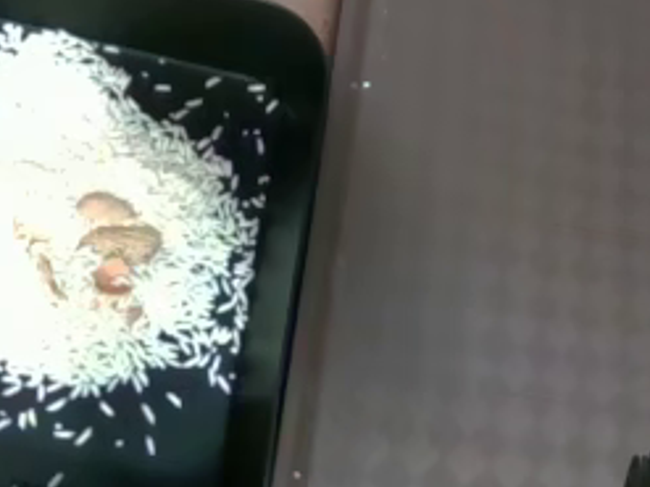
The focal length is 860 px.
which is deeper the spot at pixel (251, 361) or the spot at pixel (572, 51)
the spot at pixel (572, 51)
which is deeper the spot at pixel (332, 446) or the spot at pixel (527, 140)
the spot at pixel (527, 140)
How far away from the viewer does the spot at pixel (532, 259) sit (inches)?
roughly 13 inches
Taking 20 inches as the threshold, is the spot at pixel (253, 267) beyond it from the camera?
no
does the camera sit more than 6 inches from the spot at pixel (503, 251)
yes
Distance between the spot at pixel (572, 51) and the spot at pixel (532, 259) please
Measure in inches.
roughly 4 inches
